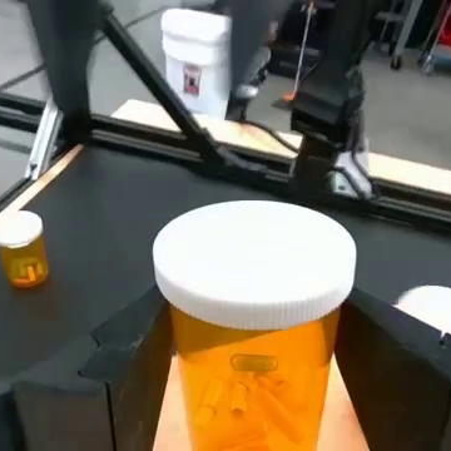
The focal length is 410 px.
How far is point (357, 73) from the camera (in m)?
0.484
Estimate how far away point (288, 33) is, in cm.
317.9
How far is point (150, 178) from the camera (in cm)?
57.7
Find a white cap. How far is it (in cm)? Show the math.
Pixel: (253, 257)
Edges: (154, 265), (355, 265)
Span in the image = 355 - 154 = 201 px
Actual span: about 4.5 cm
Depth = focal length * actual span / span in the image = 410 * 4.5 / 201 = 9.2 cm
